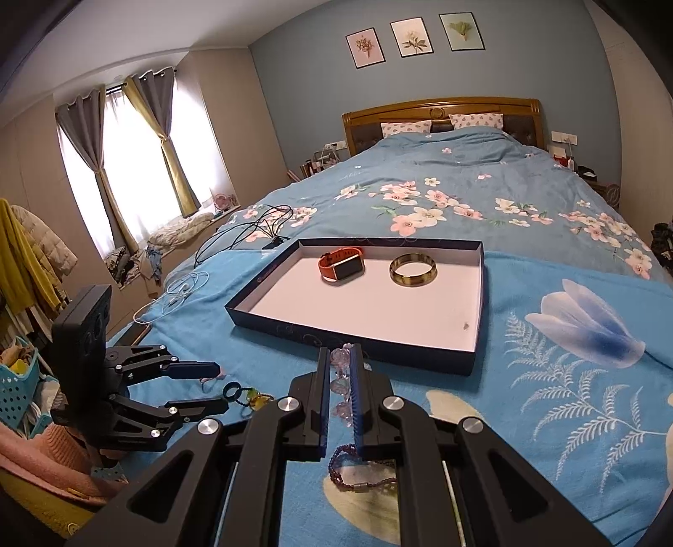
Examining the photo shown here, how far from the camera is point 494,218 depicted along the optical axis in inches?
22.53

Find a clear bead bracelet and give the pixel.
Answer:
(342, 361)

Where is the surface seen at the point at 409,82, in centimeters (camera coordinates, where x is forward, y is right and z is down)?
(162.7, 61.9, -181.0)

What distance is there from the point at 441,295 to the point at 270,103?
3.15 metres

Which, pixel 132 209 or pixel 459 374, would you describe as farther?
pixel 132 209

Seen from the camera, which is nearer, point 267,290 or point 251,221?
point 267,290

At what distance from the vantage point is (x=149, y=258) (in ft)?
5.65

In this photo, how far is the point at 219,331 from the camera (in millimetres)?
335

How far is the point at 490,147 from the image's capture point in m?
1.27

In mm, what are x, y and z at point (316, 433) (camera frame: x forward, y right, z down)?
(70, -7, 43)

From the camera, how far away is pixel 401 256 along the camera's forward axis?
353 millimetres

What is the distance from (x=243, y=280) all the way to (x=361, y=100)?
237.4 centimetres

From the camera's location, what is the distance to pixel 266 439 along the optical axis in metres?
0.06

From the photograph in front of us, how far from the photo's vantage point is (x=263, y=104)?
2.34 metres

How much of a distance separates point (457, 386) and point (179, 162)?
2.82 meters

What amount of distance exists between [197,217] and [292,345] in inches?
92.86

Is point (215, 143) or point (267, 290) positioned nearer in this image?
point (267, 290)

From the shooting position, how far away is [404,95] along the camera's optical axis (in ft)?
5.71
